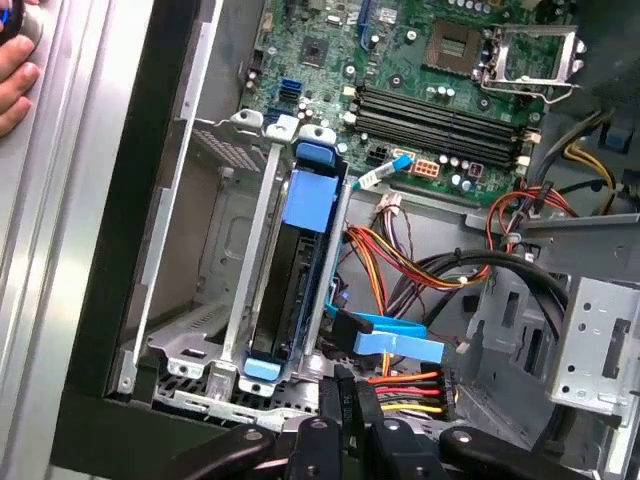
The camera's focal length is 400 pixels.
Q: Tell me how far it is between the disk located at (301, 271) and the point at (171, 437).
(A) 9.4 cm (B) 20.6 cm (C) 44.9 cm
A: (A)
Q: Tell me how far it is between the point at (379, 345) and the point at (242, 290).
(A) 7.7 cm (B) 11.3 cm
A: (A)
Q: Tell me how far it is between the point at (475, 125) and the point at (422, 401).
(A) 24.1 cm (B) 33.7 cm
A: (A)
